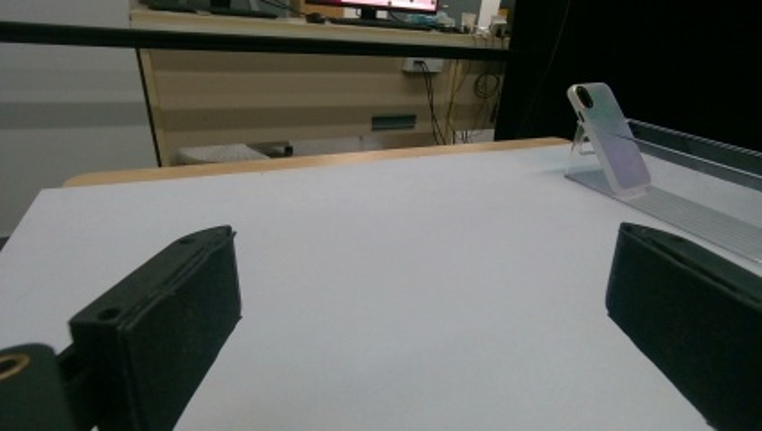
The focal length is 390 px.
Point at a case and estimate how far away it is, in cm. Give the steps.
Pixel: (608, 137)
Endpoints: (582, 82), (638, 193)
Size in the image = sqrt((638 - 582)^2 + (193 - 82)^2) = 124 px
Real size: about 15.2 cm
Depth = focal length * real size / size in the image = 390 * 15.2 / 124 = 47.8 cm
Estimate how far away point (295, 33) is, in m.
1.31
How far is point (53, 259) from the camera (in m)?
0.27
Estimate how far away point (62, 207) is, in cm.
33.4
